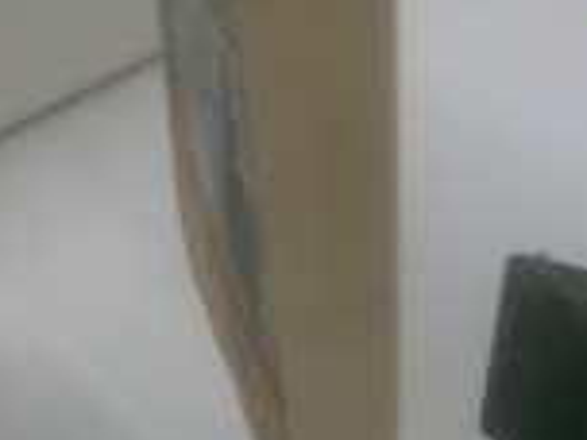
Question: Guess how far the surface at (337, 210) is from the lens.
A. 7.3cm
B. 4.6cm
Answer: A

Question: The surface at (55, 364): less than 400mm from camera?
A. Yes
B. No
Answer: A

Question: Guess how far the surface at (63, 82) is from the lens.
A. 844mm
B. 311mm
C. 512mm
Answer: B

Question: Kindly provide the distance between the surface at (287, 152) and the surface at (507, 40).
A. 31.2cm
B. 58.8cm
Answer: A

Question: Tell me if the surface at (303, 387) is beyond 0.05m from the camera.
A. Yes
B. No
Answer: A

